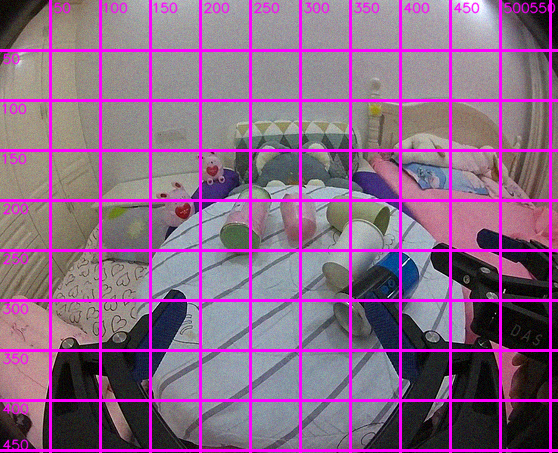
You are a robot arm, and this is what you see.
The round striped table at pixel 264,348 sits 0.22 meters from the camera.
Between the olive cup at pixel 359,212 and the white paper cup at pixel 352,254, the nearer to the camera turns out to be the white paper cup.
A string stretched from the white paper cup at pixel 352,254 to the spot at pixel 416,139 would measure 1.16 meters.
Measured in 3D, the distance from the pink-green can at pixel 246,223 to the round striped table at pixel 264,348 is 0.18 meters.
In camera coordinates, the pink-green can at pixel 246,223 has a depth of 0.32 meters.
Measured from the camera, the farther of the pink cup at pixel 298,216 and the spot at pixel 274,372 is the pink cup at pixel 298,216.
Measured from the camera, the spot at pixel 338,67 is 0.91 meters away.
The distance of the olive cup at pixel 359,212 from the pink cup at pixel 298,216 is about 0.10 meters.
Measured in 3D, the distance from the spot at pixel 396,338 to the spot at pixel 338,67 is 1.31 meters.
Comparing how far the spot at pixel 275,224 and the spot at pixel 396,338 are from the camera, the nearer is the spot at pixel 396,338.
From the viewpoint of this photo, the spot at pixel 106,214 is 1.14 meters away.
